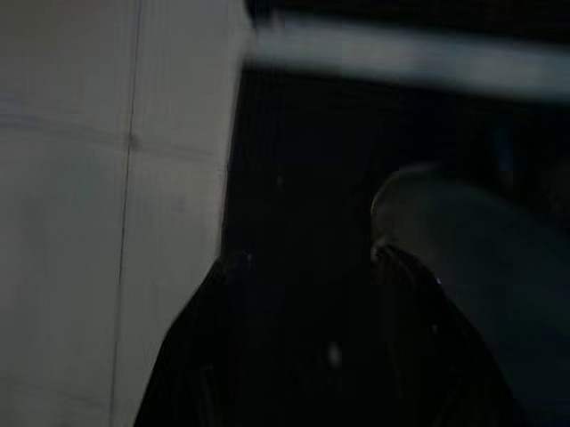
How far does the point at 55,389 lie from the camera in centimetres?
84.6

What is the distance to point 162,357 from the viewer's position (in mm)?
69

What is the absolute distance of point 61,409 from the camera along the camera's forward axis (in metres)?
0.85

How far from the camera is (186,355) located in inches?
2.67
